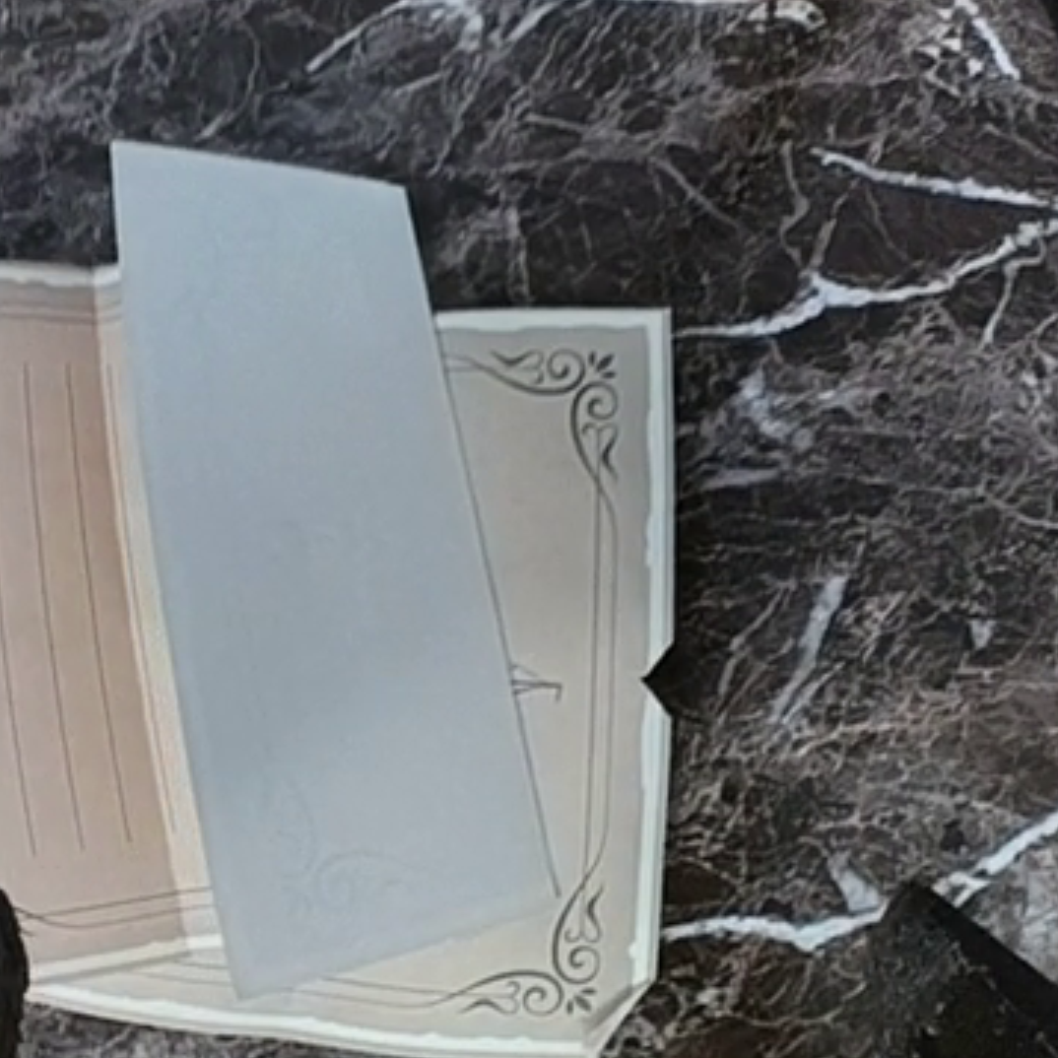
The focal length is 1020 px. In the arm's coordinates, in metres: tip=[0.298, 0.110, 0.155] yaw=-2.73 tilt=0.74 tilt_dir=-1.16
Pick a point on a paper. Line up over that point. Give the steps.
Paper: pixel (367, 808)
Where the gripper would land: (444, 842)
Error right in the image ≈ -0.015 m
Error up in the image ≈ 0.008 m
Image right, in the arm's axes = (cos(yaw), sin(yaw)) = (cos(-2.73), sin(-2.73)) = (-0.916, -0.400)
Image up, in the arm's axes = (-sin(yaw), cos(yaw)) = (0.400, -0.916)
Move = error right × image right + error up × image up = -0.015 × (-0.916, -0.400) + 0.008 × (0.400, -0.916) = (0.017, -0.001) m
Target = tip + move = (0.298, 0.110) + (0.017, -0.001) = (0.315, 0.109) m
Distance to move = √(0.017² + (-0.001)²) = 0.017 m
Lined up already (within 0.02 m)? 0.017 < 0.02, so yes
